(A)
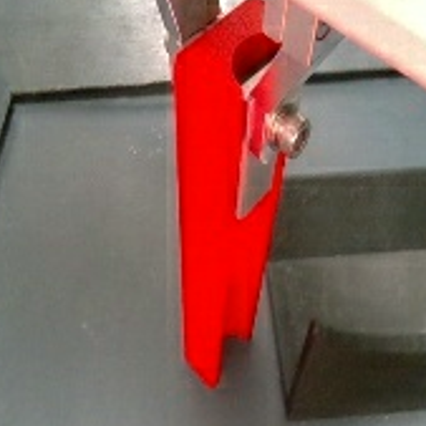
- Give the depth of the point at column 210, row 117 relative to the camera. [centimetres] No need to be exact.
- The point at column 210, row 117 lies at roughly 14 centimetres from the camera.
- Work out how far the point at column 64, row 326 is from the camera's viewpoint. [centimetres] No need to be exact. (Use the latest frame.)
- Measured from the camera, the point at column 64, row 326 is 24 centimetres away.
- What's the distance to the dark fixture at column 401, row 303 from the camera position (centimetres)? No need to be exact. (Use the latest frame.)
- The photo places the dark fixture at column 401, row 303 at a depth of 24 centimetres.
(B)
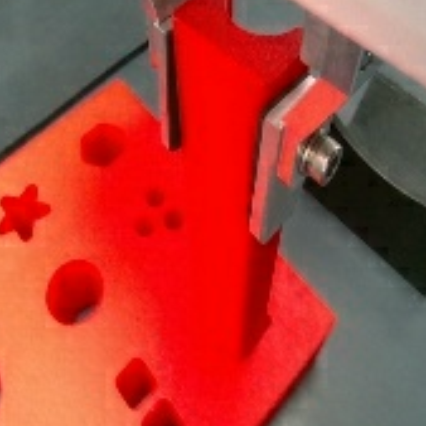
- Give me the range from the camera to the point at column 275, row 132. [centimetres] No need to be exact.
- Seen from the camera, the point at column 275, row 132 lies at a depth of 12 centimetres.
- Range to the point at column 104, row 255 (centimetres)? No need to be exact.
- The point at column 104, row 255 has a depth from the camera of 26 centimetres.
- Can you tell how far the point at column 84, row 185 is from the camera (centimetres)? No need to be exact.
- The range from the camera to the point at column 84, row 185 is 28 centimetres.
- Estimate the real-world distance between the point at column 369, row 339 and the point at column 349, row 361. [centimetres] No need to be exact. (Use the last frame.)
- As the crow flies, the point at column 369, row 339 to the point at column 349, row 361 is 2 centimetres.
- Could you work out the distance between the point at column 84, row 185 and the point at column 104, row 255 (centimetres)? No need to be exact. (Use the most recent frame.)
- The 3D distance between the point at column 84, row 185 and the point at column 104, row 255 comes to 5 centimetres.
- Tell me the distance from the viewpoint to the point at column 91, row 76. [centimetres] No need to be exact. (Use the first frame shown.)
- The estimated depth of the point at column 91, row 76 from the camera is 35 centimetres.
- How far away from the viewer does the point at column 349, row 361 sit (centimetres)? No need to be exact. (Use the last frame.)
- The depth at the point at column 349, row 361 is 28 centimetres.
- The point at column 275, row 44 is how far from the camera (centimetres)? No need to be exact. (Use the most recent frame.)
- From where the picture was taken, the point at column 275, row 44 is about 13 centimetres away.
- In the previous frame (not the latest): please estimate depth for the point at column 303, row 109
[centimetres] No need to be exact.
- Along the camera's viewing axis, the point at column 303, row 109 is 34 centimetres out.
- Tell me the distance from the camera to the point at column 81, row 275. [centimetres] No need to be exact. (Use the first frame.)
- The point at column 81, row 275 has a depth from the camera of 26 centimetres.
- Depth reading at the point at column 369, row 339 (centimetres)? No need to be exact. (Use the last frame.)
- In camera coordinates, the point at column 369, row 339 has a depth of 29 centimetres.
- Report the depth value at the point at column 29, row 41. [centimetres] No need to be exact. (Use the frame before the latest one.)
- In camera coordinates, the point at column 29, row 41 has a depth of 34 centimetres.
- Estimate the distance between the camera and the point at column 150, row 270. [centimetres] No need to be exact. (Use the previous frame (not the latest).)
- From the lens, the point at column 150, row 270 is about 26 centimetres away.
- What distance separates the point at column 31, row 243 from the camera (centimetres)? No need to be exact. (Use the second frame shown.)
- Looking through the camera, the point at column 31, row 243 is about 26 centimetres away.
